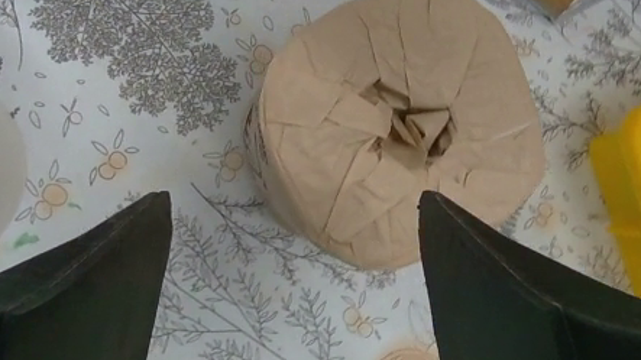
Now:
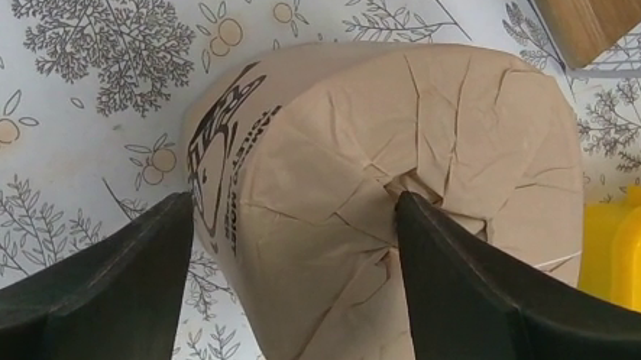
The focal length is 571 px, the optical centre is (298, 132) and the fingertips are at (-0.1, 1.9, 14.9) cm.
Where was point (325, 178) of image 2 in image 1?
[313, 95]
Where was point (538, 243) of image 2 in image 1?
[495, 116]
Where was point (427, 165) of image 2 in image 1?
[388, 74]
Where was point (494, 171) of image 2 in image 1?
[442, 69]
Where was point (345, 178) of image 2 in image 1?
[328, 93]
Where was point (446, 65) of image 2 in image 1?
[383, 5]
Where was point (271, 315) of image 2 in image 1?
[298, 200]
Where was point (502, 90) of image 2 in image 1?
[431, 12]
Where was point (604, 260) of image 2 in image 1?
[621, 166]
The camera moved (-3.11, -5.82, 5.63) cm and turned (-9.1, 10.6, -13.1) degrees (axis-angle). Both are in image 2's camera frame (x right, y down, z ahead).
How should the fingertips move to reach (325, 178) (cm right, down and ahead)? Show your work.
Match in image 1: (313, 95)
Lens distortion: small
Without the rotation = (313, 95) rotated by (9.1, -10.6, 13.1) degrees = (225, -6)
Disparity in y = -6 - 178 = -184 px
Pixels from centre = -6 - 132 = -138 px
Depth = (focal length * move down - pixels from centre * move ahead) / disparity = (571 * (-5.82) - (-138) * 5.63) / (-184) = (-3323.22 - (-776.94)) / (-184) = -2546.28 / (-184) = 13.8 cm
Right of the camera = (x - centre x) * depth / focal length = (325 - 298) * 13.8 / 571 = 0.7 cm
Down from the camera = (y - centre y) * depth / focal length = (178 - 132) * 13.8 / 571 = 1.1 cm
Offset = (right, down, depth) - fingertips = (0.7, 1.1, 13.8) - (-0.1, 1.9, 14.9) = (0.8, -0.8, -1.1) cm
Between the fingers? maybe
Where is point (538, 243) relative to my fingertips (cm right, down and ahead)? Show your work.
Match in image 1: (495, 116)
Lens distortion: small
Without the rotation = (495, 116) rotated by (9.1, -10.6, 13.1) degrees = (394, 60)
Disparity in y = 60 - 243 = -183 px
Pixels from centre = 60 - 132 = -72 px
Depth = (focal length * move down - pixels from centre * move ahead) / disparity = (571 * (-5.82) - (-72) * 5.63) / (-183) = (-3323.22 - (-405.36)) / (-183) = -2917.86 / (-183) = 15.9 cm
Right of the camera = (x - centre x) * depth / focal length = (538 - 298) * 15.9 / 571 = 6.7 cm
Down from the camera = (y - centre y) * depth / focal length = (243 - 132) * 15.9 / 571 = 3.1 cm
Offset = (right, down, depth) - fingertips = (6.7, 3.1, 15.9) - (-0.1, 1.9, 14.9) = (6.8, 1.2, 1.0) cm
Between the fingers? no
